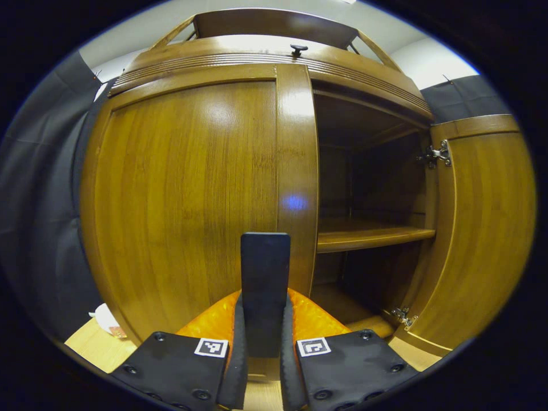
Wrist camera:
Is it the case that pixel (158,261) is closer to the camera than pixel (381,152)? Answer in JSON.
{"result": true}
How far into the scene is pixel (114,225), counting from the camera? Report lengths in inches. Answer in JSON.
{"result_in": 6.3}
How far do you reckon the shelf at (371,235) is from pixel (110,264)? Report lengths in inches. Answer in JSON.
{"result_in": 14.8}
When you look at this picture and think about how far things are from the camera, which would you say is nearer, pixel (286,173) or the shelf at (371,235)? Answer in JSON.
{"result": "pixel (286,173)"}
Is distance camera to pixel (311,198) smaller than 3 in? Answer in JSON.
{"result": false}
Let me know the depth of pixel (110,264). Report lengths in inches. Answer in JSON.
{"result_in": 6.4}
